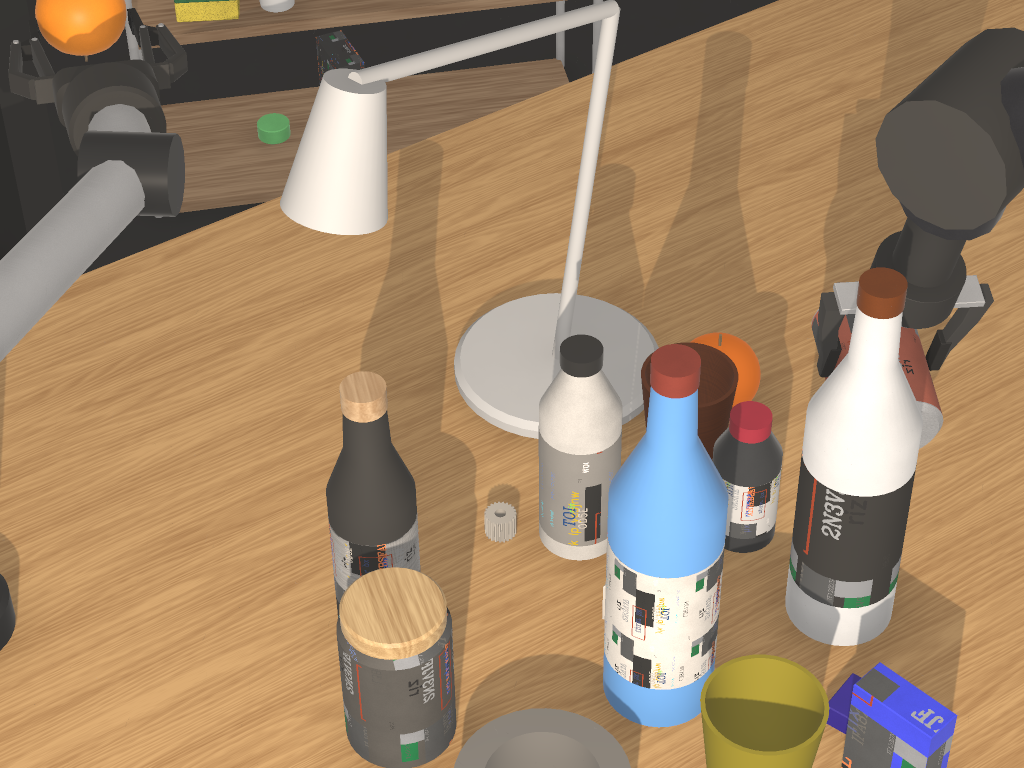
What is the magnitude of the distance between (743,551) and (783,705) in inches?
8.36

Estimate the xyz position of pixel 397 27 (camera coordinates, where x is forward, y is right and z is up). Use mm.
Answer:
(3494, -185, 577)

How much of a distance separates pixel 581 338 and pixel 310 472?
0.911ft

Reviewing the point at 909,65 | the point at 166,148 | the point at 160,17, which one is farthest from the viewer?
the point at 160,17

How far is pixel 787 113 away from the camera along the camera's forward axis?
6.526 ft

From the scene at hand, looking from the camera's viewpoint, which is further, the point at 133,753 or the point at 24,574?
the point at 24,574

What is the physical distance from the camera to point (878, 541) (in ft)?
4.756

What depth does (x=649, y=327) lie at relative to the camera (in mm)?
1771

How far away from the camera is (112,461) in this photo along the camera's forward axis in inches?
65.43

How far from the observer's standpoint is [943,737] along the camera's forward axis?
1362 millimetres

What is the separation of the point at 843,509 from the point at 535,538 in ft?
0.870

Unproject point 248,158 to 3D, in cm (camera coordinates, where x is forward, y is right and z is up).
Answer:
(321.0, -39.1, 33.5)

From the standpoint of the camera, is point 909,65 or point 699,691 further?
point 909,65

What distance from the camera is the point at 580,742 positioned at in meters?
1.399

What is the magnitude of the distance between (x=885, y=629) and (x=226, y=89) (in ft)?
6.797

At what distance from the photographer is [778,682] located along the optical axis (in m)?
1.380

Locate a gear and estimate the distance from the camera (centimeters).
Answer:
(500, 522), 158.4 centimeters

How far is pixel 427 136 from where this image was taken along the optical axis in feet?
10.649
